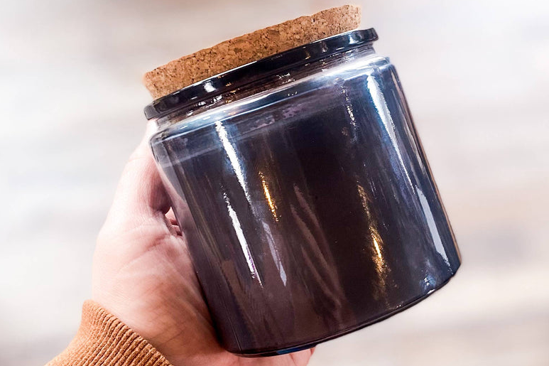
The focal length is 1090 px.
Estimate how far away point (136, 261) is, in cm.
38.3
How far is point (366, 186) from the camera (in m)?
0.343
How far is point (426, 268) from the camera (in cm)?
36.0
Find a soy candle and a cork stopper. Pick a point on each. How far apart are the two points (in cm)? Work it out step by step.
Soy candle: at (302, 194), depth ~ 33.5 cm
Cork stopper: at (251, 47), depth ~ 33.5 cm
Difference across the image ~ 4.8 cm
Depth difference = 33.5 - 33.5 = 0.0 cm
Total distance = sqrt(difference across the image**2 + depth difference**2) = sqrt(4.8**2 + 0.0**2) = 4.8 cm
